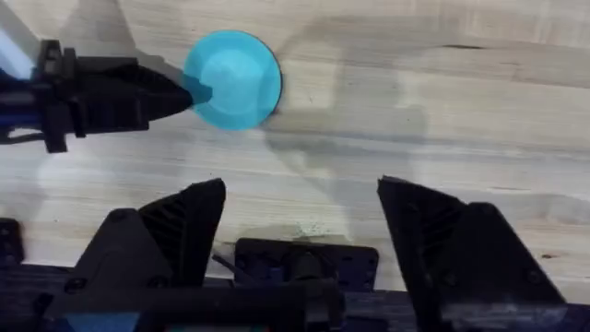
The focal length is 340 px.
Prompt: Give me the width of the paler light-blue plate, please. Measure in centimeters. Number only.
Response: 11

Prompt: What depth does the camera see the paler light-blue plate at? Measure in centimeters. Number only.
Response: 39

